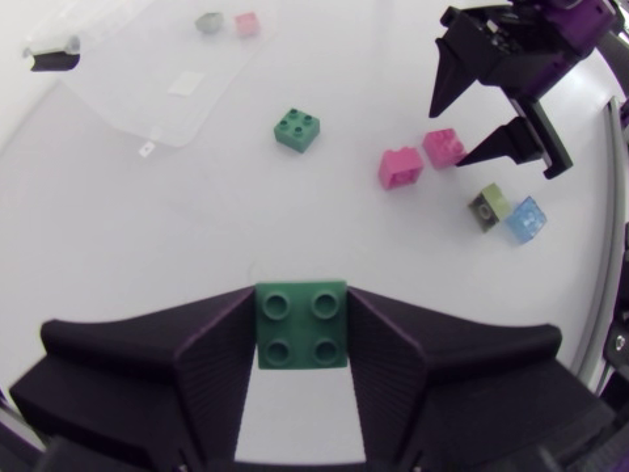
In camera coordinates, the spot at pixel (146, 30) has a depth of 0.373m.
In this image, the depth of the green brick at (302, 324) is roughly 0.097m.
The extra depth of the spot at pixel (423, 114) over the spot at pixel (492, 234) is 0.042m.
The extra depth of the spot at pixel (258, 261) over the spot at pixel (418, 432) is 0.197m.
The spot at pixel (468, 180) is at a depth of 0.257m.
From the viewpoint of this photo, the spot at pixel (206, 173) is 0.268m away.
